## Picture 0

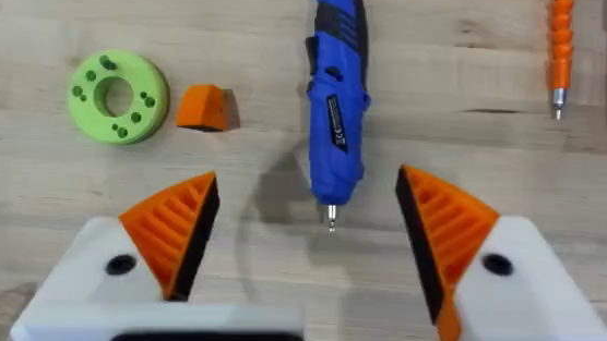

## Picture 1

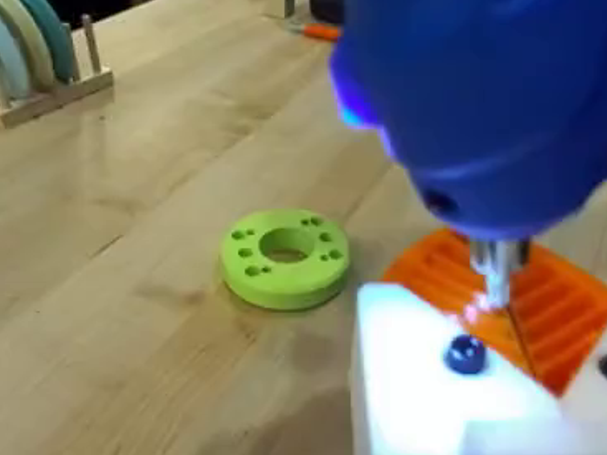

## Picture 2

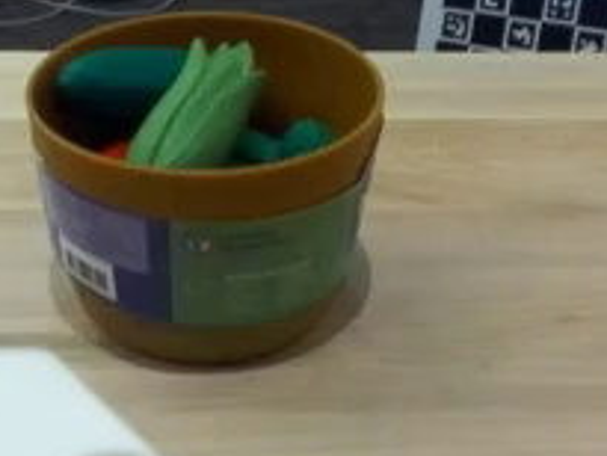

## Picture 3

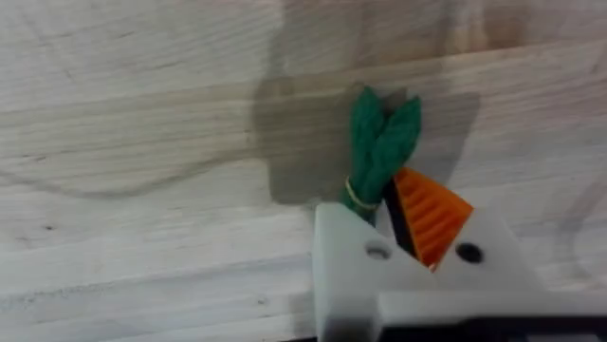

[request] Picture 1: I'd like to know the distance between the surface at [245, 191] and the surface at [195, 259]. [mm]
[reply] approximately 88 millimeters
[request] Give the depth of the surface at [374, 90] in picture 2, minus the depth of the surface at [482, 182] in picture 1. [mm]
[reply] 335 millimeters
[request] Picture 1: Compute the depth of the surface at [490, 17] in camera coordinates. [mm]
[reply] approximately 77 millimeters
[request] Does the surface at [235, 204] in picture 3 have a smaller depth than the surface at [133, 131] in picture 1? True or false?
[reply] true
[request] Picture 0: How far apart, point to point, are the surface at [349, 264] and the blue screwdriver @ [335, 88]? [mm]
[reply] approximately 169 millimeters
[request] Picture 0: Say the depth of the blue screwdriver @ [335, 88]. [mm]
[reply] approximately 341 millimeters
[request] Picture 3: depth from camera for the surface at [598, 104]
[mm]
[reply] approximately 181 millimeters
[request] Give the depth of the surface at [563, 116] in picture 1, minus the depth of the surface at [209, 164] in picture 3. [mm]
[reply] -96 millimeters
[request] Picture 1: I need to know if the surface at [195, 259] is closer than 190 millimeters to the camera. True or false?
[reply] false
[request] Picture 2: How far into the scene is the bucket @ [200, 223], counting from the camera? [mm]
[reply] approximately 391 millimeters
